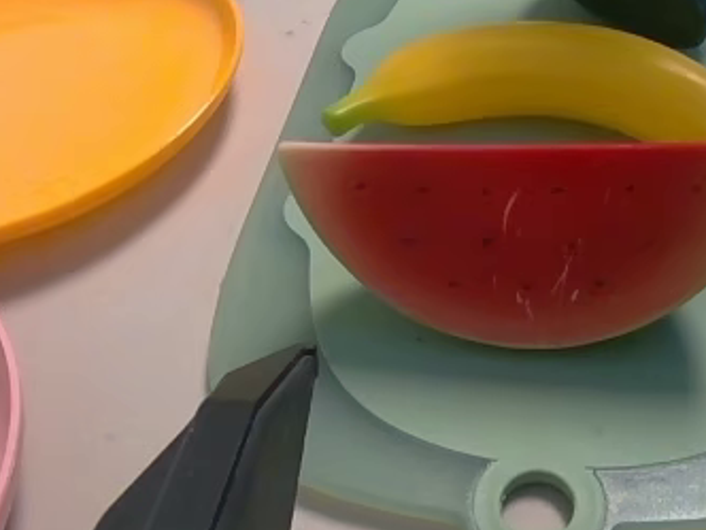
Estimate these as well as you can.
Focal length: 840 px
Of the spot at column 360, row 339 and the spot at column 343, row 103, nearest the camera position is the spot at column 360, row 339.
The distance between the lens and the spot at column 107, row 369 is 0.272 m.
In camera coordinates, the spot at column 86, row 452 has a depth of 0.250 m.
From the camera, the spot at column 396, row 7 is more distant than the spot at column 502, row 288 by 0.173 m.
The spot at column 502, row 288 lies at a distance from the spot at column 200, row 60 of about 0.202 m.
